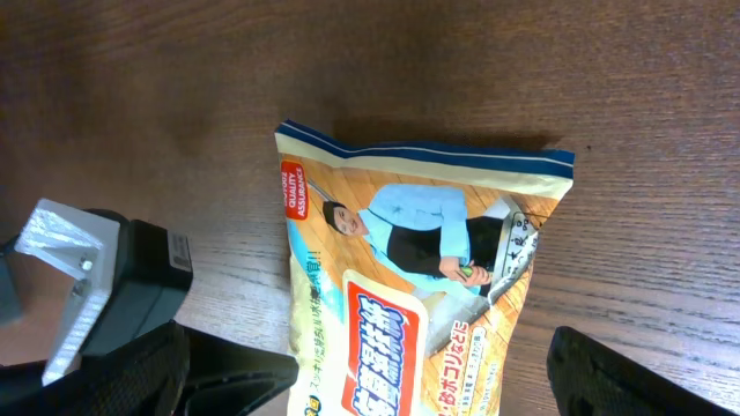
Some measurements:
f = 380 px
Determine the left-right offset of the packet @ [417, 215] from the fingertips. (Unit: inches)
Right: 0.8 in.
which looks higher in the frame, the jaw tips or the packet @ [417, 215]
The packet @ [417, 215].
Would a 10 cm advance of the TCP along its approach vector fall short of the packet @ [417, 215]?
No.
